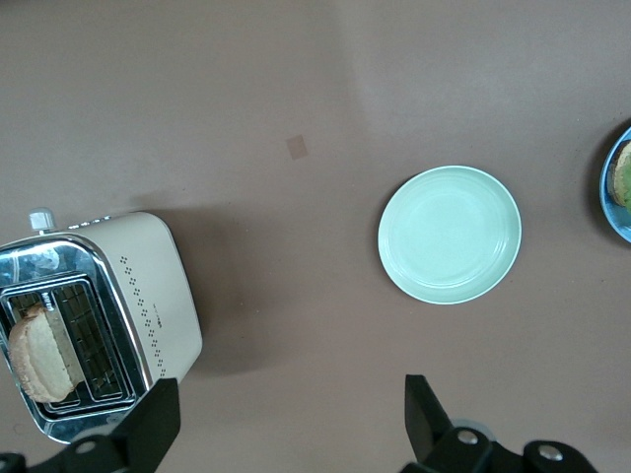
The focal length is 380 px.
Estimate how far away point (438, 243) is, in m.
0.55
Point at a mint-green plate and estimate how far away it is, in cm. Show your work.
Location: (450, 227)
Edges: (379, 235), (521, 235)
Size in the image = 521 - 379 = 142 px
True size ≈ 20.0 cm
Distance = focal length × true size / size in the image = 380 × 20.0 / 142 = 53.5 cm
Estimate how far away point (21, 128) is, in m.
0.55
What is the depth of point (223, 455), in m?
0.66
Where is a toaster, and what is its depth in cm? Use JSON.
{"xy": [108, 271], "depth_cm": 40.2}
